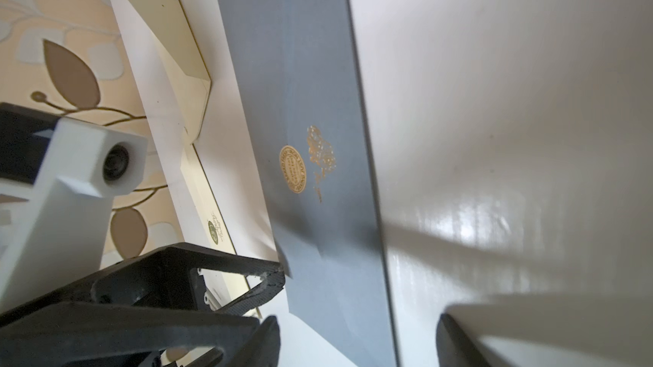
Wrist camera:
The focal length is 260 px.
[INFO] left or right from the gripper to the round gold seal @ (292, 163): Left
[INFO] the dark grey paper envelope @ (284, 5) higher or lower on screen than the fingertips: Higher
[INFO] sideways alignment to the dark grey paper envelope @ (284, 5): 33 mm to the left
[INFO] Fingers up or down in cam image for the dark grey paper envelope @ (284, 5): Up
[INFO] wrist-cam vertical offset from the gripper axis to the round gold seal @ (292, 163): 34 mm up
